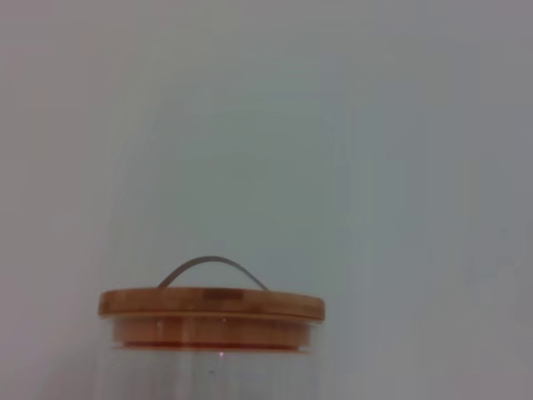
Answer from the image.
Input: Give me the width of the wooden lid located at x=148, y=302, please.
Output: It's about 1.5 centimetres across.
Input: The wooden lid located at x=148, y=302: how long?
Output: Maybe 13.8 centimetres.
